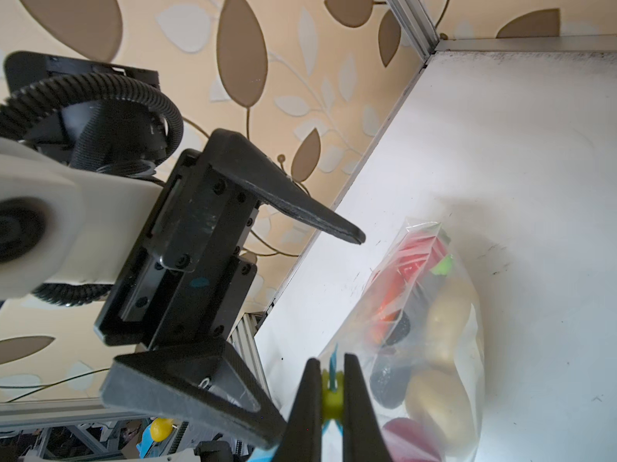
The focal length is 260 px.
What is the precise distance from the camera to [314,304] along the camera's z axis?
20.44 inches

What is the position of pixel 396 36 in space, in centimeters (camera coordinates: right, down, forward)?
(18.2, -37.4, 50.8)

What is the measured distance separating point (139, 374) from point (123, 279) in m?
0.041

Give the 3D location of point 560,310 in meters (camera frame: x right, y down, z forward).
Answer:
(0.257, 0.077, 0.244)

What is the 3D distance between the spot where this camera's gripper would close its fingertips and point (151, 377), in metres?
0.080

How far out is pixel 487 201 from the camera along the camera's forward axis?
32.8cm

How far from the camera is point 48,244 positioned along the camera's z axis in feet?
0.306

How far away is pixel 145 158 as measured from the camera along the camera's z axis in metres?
0.179

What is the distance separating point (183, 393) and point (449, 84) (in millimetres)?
536

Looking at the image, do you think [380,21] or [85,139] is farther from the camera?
[380,21]

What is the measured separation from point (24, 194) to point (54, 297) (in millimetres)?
67

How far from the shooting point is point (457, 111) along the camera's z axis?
1.325ft

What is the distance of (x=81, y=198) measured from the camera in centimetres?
10.0

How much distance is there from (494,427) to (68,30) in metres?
0.662

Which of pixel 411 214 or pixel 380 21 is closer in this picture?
pixel 411 214

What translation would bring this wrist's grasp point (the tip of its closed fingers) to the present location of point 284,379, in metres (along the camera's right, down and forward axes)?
(-0.050, 0.223, 0.423)

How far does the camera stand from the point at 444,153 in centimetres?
39.9

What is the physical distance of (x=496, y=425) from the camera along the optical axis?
25.8cm

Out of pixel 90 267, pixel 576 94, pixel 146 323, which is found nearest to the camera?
pixel 90 267

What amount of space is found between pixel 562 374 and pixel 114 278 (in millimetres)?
366

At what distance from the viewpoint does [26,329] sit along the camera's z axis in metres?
0.510

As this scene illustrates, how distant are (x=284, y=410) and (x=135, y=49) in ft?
1.953

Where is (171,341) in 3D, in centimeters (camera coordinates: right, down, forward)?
(-7.5, 5.8, 15.3)

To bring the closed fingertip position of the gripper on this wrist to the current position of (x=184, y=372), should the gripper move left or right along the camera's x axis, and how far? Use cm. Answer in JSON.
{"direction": "left", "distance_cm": 7.0}

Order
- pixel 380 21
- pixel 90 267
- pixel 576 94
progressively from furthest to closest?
pixel 380 21 > pixel 576 94 > pixel 90 267

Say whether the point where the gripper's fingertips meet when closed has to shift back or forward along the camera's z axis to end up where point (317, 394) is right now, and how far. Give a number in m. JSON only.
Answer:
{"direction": "back", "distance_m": 0.021}

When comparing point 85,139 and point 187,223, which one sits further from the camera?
point 85,139
